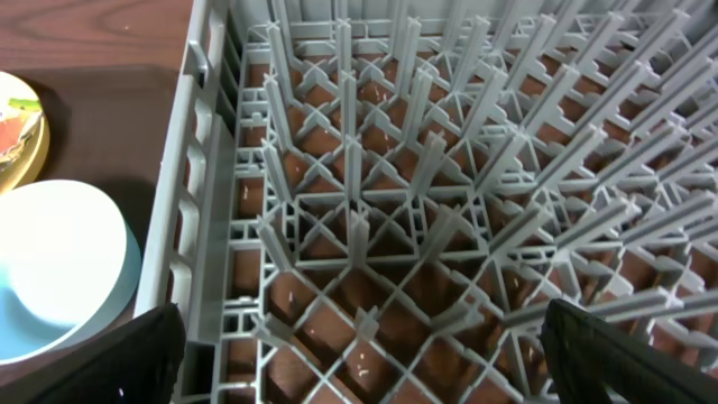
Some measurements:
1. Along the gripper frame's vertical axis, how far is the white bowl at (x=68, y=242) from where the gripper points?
down: 7.4 cm
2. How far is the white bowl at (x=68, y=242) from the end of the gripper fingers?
28.5 cm
